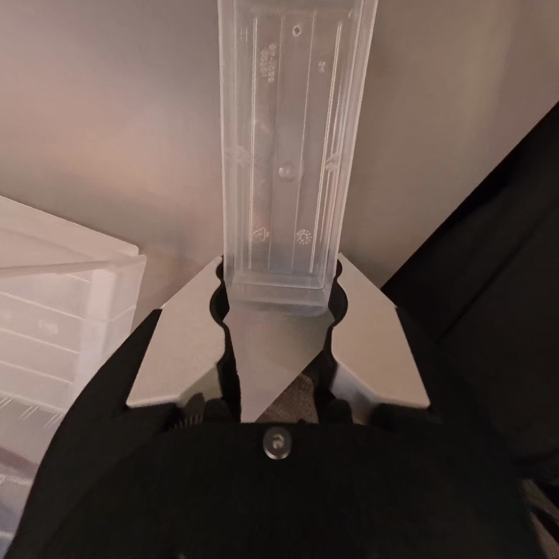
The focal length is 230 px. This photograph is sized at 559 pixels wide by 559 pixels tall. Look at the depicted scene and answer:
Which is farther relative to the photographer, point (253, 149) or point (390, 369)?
point (253, 149)

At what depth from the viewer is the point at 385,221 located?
163mm

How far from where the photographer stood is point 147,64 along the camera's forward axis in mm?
137

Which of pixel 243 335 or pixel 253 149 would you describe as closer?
pixel 253 149

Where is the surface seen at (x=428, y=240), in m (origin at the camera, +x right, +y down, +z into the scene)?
(0.106, -0.028, 0.167)

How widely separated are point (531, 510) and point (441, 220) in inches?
69.81

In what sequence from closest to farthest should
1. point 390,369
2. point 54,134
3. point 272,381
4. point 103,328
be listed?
1. point 390,369
2. point 103,328
3. point 54,134
4. point 272,381

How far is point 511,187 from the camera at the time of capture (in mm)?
157

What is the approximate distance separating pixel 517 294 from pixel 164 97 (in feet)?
0.920

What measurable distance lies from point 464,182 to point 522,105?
48 mm

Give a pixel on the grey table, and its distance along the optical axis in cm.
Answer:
(120, 120), 14.6 cm

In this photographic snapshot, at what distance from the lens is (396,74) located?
137 mm

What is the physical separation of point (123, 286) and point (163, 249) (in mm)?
43

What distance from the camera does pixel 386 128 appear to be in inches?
5.72

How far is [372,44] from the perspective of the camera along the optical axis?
132 mm

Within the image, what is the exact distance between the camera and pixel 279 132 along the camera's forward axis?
0.420ft

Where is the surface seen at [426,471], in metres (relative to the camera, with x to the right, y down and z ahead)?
(0.028, 0.037, 0.045)

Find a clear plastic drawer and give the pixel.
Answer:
(290, 136)

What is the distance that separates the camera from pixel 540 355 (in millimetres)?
188
